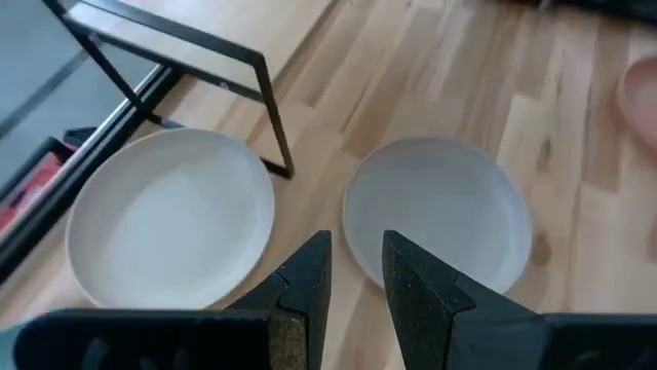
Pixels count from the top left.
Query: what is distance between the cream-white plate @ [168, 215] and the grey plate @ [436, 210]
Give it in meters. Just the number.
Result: 0.287
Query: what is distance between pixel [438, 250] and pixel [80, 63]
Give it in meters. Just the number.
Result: 2.016
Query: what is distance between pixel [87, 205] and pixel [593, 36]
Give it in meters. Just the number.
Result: 0.689
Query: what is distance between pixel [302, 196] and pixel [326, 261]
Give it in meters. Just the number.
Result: 0.281
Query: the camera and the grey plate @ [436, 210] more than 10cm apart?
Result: yes
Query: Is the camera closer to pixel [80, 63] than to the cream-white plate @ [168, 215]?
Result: no
